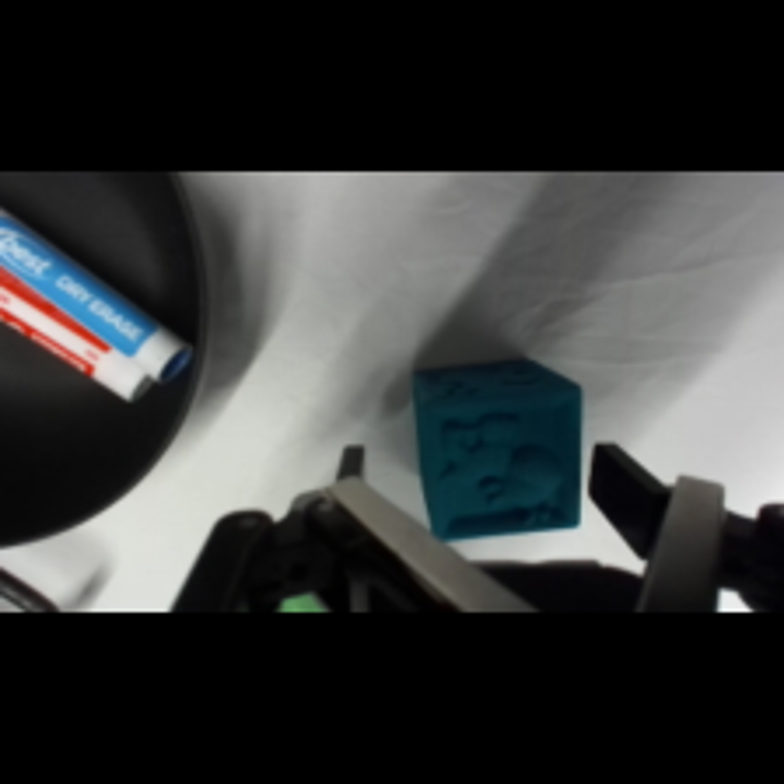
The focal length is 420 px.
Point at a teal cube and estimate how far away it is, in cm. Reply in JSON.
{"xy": [498, 446], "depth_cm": 15.0}
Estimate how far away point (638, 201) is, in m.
0.18
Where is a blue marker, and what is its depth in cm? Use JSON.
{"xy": [29, 257], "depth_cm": 15.2}
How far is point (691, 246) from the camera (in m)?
0.18
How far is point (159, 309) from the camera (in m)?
0.18
